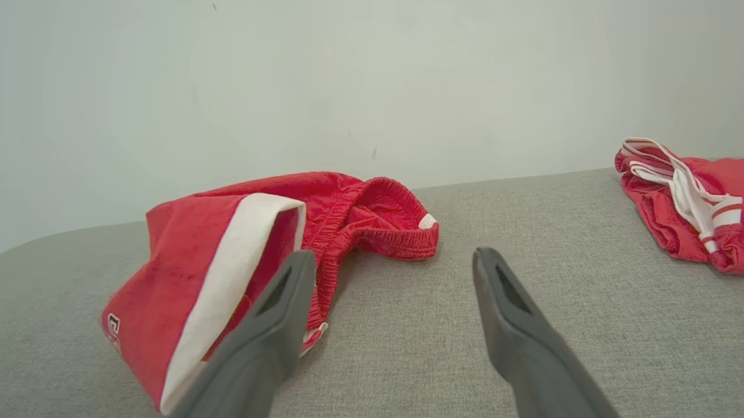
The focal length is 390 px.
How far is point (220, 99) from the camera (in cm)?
62.3
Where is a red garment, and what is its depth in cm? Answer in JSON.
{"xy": [229, 230], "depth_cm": 20.9}
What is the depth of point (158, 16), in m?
0.57
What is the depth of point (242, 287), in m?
0.21
